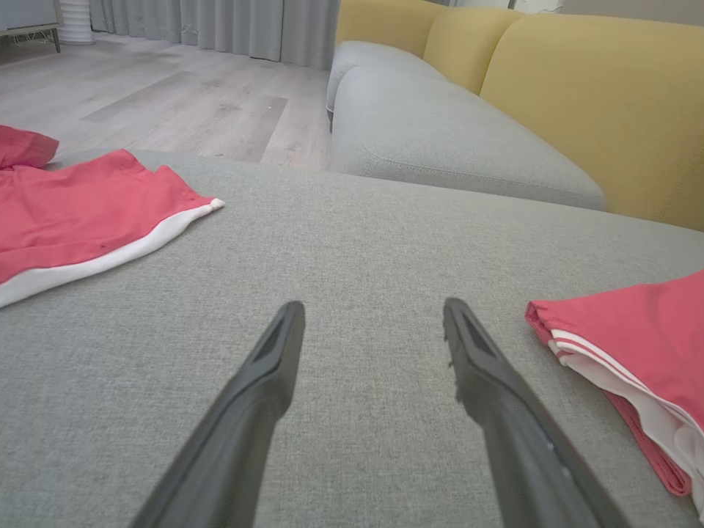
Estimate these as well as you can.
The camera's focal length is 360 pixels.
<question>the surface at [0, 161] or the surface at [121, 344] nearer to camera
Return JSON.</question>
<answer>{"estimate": "surface at [121, 344]"}</answer>
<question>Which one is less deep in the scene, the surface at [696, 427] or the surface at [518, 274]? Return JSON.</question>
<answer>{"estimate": "surface at [696, 427]"}</answer>
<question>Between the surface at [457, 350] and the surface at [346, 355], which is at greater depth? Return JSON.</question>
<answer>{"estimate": "surface at [346, 355]"}</answer>
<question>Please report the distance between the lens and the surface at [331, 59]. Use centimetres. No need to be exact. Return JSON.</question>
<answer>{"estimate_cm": 344}</answer>
